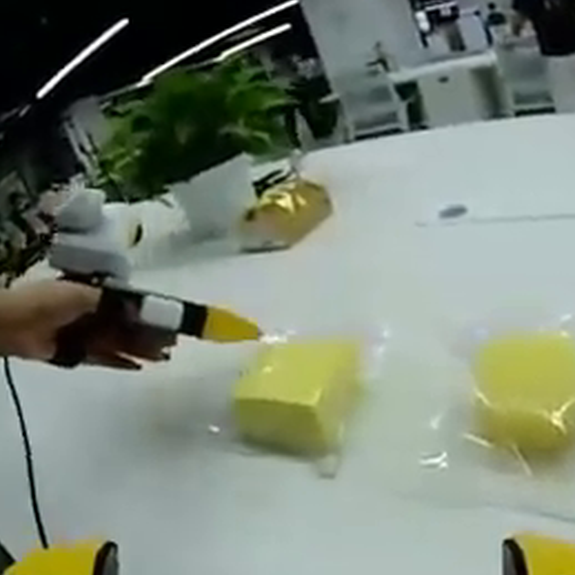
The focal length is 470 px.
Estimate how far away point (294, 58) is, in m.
4.701
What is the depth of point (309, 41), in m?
4.588
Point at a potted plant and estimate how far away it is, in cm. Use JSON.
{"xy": [196, 116], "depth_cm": 72.4}
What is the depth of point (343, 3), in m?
4.235
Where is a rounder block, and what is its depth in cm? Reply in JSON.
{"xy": [529, 389], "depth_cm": 24.5}
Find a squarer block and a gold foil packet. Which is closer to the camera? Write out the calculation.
Squarer block: pixel (296, 394), depth ≈ 31.5 cm
Gold foil packet: pixel (289, 212), depth ≈ 66.9 cm
Compare the depths: 31.5 < 66.9
Closer: squarer block
